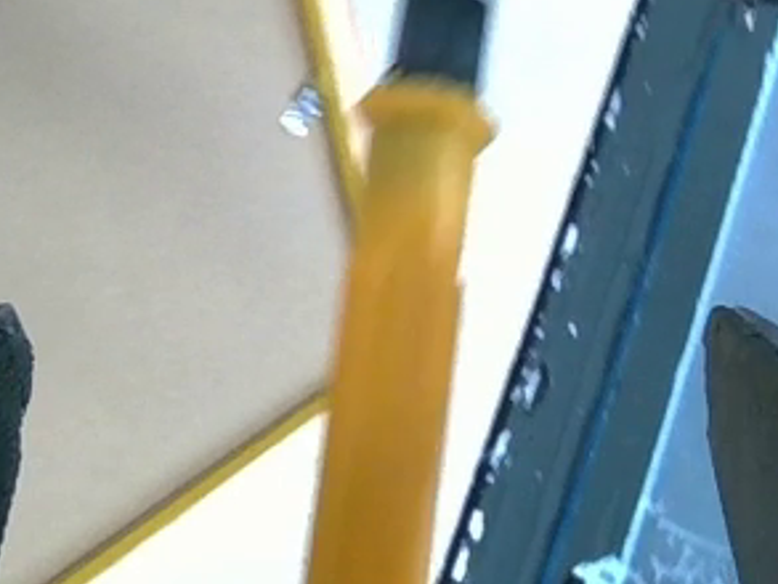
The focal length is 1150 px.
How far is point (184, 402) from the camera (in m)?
0.34
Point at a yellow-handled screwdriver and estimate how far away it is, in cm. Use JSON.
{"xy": [370, 577], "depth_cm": 13.4}
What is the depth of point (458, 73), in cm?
15.1
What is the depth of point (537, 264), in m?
0.48
